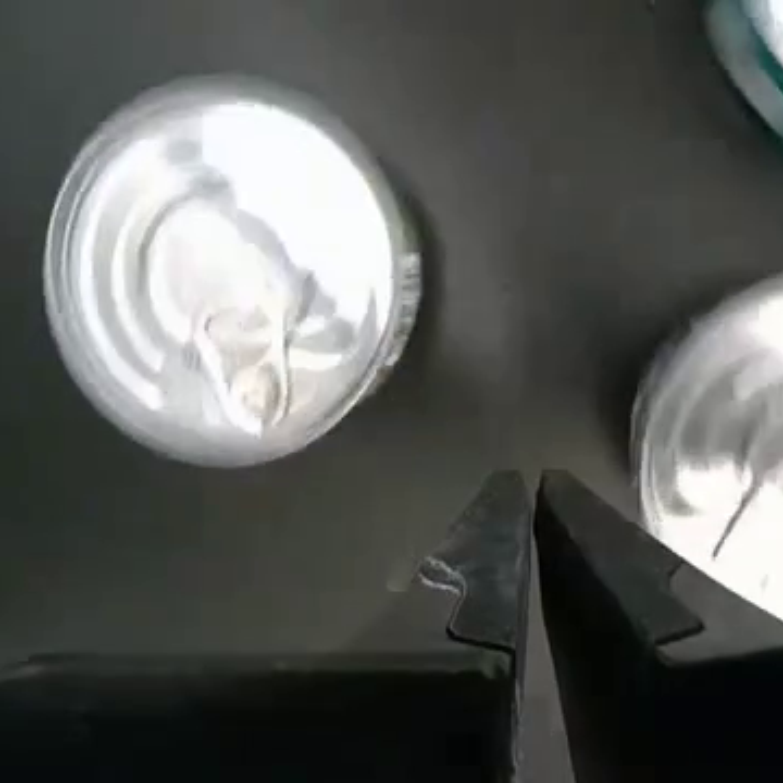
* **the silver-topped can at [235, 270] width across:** 88 millimeters
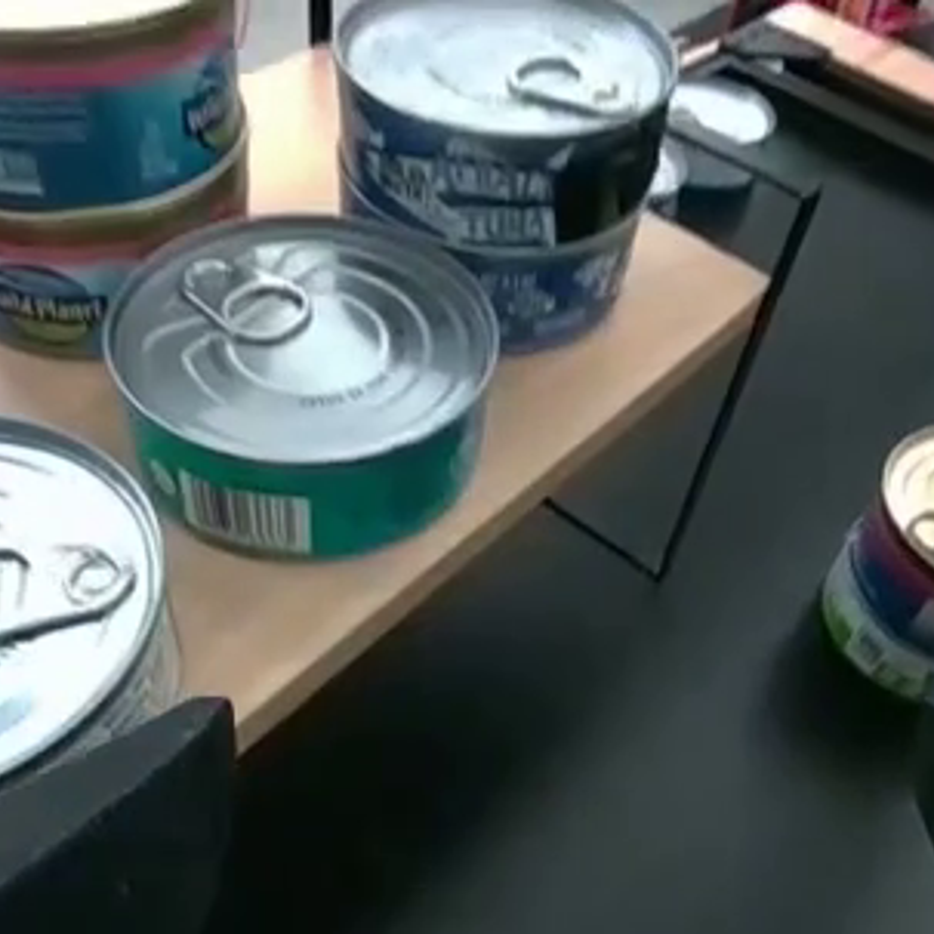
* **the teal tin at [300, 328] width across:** 77 millimeters
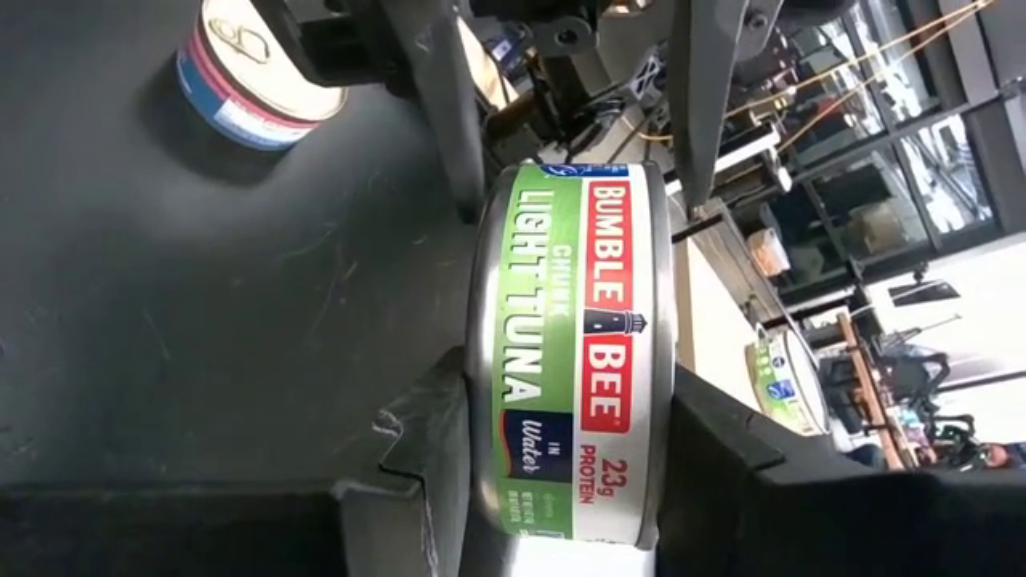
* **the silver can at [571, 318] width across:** 33 millimeters
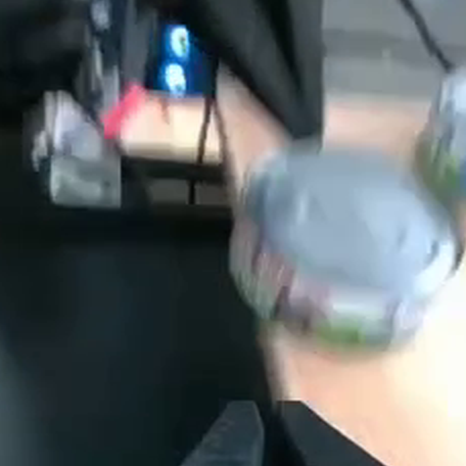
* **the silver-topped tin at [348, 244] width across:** 77 millimeters
